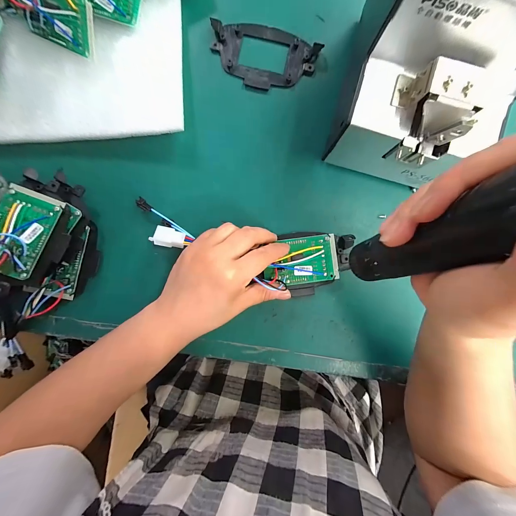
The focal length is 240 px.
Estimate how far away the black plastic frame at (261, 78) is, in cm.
27.1
